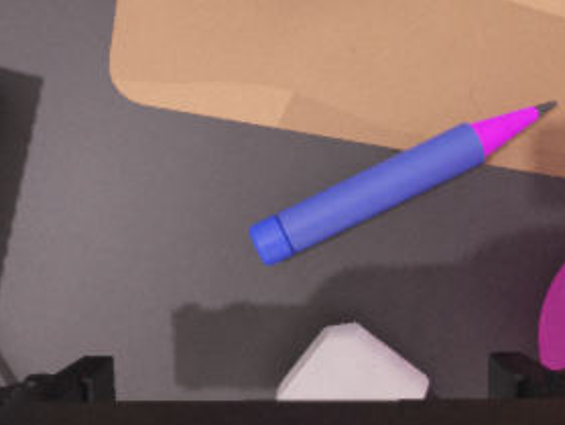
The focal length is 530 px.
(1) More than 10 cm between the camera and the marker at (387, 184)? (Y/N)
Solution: Y.
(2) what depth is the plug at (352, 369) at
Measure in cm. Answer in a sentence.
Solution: The camera is 14.9 cm from the plug at (352, 369).
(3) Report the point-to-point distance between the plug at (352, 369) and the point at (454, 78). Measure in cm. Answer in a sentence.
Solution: I'd say 9.0 cm.
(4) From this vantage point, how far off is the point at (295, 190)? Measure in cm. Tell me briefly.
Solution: Roughly 15.8 cm.
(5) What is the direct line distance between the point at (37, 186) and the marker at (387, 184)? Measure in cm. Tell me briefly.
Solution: Around 10.3 cm, point to point.
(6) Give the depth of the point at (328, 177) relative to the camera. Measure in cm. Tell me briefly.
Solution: Estimated at 15.8 cm.
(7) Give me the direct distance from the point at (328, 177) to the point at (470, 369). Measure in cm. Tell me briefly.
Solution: 7.4 cm
